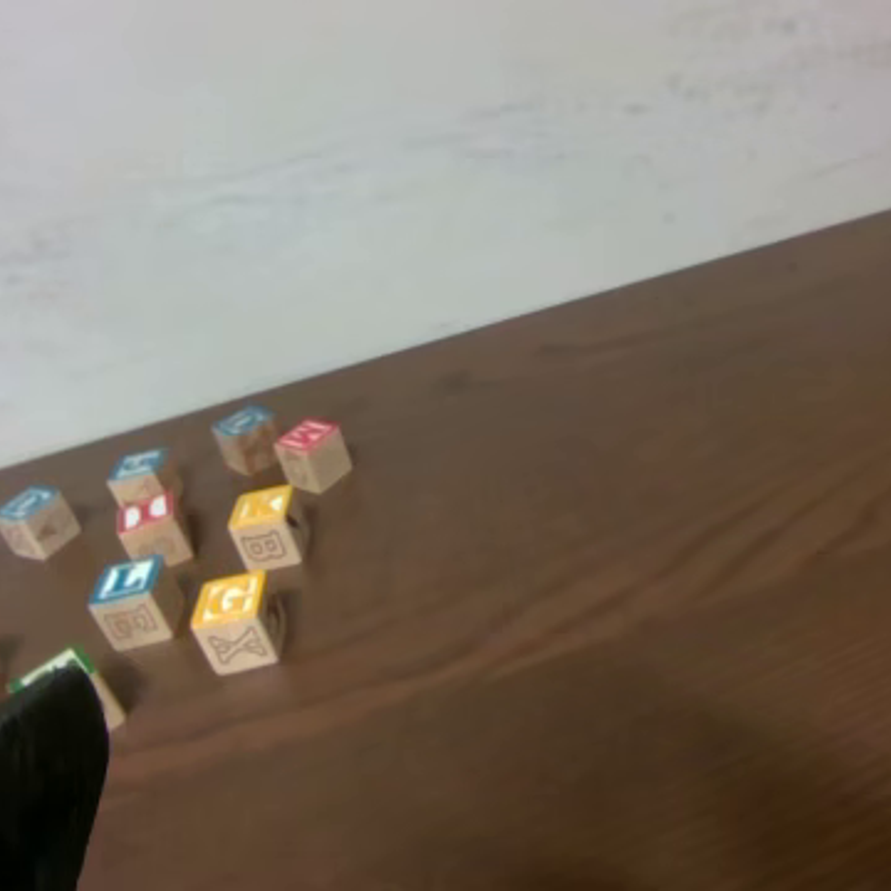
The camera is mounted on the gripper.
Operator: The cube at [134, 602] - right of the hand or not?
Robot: No
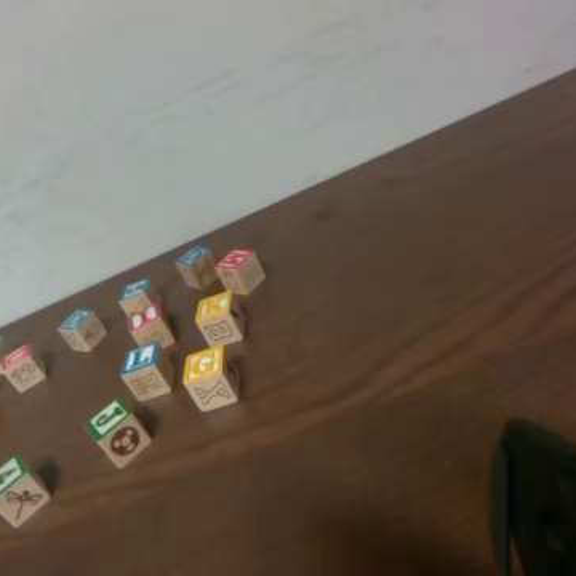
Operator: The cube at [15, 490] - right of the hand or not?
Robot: No
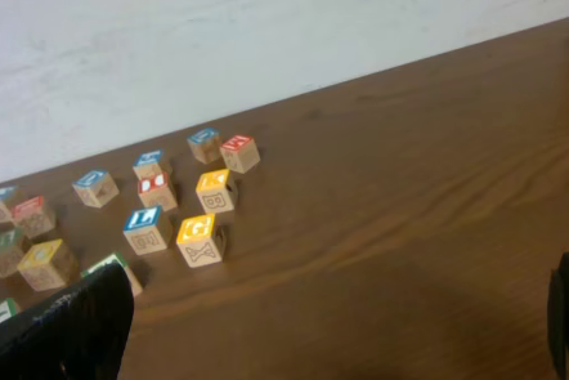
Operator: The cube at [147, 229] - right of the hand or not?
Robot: No
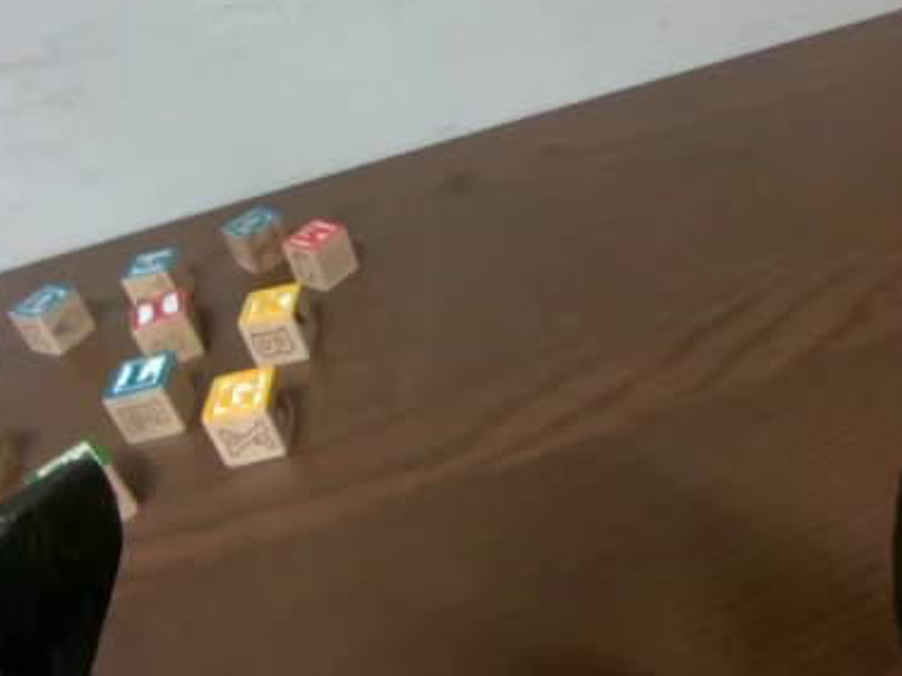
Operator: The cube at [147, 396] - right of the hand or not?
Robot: No
